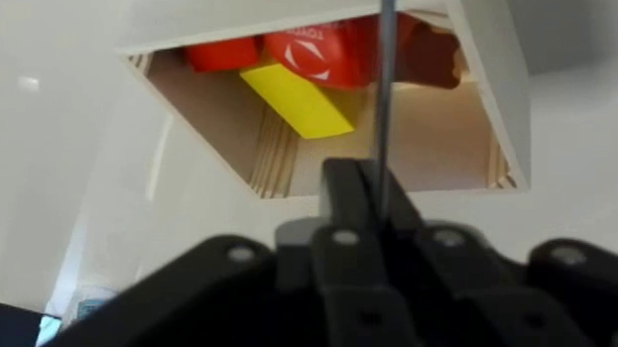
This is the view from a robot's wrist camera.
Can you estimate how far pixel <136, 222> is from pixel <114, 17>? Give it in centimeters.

Roughly 28.7 centimeters in a straight line.

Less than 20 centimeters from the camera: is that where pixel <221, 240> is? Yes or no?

yes

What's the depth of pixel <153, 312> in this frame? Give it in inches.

4.1 inches from the camera.

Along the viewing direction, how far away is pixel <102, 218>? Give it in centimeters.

Close to 61.2 centimeters.

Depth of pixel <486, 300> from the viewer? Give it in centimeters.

I'd say 10.6 centimeters.

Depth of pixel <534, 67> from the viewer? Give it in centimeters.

It's 35.1 centimeters away.

